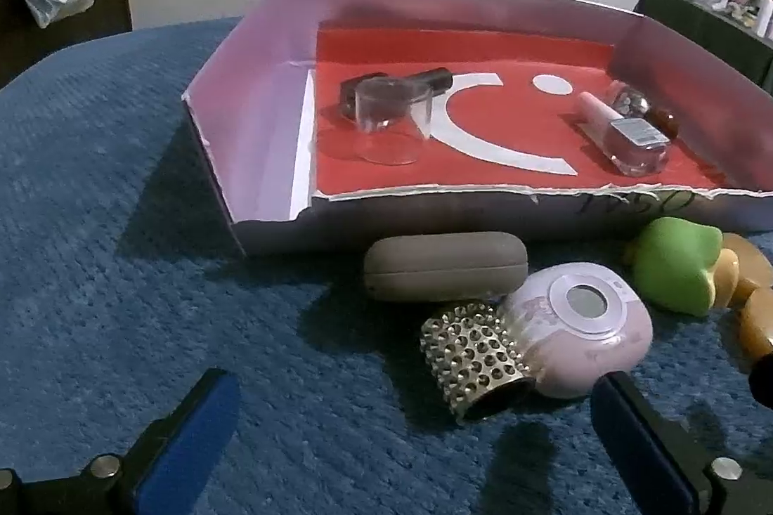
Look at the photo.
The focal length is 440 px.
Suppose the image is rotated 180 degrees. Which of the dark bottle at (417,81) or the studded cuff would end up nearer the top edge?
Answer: the studded cuff
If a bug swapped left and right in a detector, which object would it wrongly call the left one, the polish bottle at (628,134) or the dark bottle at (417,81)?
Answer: the polish bottle
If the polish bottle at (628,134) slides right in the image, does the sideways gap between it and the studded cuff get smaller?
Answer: no
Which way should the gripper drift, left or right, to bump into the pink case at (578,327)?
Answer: right
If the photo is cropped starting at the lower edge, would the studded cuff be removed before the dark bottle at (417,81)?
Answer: yes
